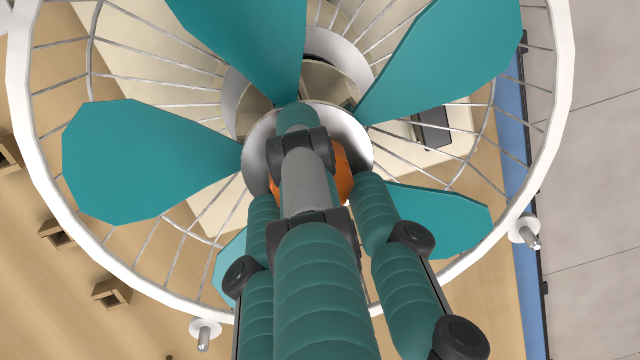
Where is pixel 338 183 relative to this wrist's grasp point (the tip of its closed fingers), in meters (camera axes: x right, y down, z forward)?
(0.009, -0.003, -0.003)

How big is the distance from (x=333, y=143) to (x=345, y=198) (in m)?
0.02

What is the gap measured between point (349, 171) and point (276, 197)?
29 millimetres

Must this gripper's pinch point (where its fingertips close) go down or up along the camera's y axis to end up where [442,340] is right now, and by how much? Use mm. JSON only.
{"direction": "down", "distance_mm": 36}

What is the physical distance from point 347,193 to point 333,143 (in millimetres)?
20

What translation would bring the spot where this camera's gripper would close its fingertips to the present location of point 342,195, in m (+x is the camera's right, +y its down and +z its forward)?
(0.011, 0.001, 0.000)

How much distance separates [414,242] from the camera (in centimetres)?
15.2

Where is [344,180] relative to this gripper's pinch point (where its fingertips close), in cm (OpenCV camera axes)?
(1.1, -0.4, -0.2)

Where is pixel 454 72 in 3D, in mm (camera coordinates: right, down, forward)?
(53, -42, 189)

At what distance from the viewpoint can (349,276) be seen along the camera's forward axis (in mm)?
79

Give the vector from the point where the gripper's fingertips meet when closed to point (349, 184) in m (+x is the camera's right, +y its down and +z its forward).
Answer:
(0.013, -0.003, 0.002)

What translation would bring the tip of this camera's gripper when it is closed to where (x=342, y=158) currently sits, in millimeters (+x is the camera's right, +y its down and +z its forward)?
(11, -12, -1)

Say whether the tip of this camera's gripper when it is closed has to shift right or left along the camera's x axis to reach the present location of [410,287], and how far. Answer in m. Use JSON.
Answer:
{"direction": "right", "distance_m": 0.028}

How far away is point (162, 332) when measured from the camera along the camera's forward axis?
424 millimetres

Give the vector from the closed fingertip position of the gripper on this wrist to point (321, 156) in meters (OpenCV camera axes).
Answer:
(0.003, -0.011, -0.046)

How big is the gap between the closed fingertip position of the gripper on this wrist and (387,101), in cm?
4.8

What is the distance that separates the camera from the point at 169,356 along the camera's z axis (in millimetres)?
439

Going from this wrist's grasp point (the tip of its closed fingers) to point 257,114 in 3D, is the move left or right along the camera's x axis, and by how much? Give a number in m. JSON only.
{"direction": "left", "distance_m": 0.026}

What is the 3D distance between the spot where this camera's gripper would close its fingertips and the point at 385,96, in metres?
0.05

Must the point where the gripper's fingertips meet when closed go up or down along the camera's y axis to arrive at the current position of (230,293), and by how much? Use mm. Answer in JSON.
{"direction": "down", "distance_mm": 32}
